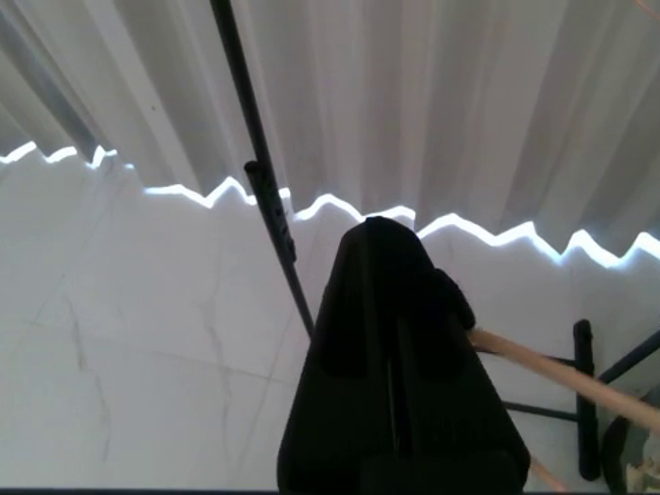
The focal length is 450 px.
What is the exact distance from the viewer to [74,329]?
137.2cm

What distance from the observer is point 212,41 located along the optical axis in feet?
3.559

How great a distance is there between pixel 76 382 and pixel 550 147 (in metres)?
1.457

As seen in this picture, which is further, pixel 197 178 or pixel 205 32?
pixel 197 178

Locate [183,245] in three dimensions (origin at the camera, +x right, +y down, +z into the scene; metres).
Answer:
(-0.482, -0.006, 1.481)

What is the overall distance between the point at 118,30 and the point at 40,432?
42.55 inches

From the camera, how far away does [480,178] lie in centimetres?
127.6

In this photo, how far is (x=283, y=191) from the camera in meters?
1.500

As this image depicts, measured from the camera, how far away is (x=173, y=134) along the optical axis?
4.463ft

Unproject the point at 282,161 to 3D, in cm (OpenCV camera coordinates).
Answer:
(-14.2, -25.9, 135.8)

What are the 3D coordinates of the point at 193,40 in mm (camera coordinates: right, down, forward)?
(-336, -510, 1103)

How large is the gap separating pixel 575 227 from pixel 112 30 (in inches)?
53.01

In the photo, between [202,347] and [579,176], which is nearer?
[579,176]

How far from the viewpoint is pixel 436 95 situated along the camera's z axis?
3.498 feet

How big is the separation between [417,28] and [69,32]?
0.879 metres

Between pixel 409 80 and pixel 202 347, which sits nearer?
pixel 409 80

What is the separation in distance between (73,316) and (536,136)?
56.41 inches

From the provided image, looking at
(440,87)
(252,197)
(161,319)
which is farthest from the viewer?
(252,197)

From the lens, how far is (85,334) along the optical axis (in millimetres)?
1358

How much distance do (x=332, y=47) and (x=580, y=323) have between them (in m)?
0.986

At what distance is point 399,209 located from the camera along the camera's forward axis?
1461 mm

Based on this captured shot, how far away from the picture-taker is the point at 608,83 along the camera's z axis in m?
0.954

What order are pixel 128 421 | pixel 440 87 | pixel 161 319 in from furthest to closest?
1. pixel 161 319
2. pixel 128 421
3. pixel 440 87
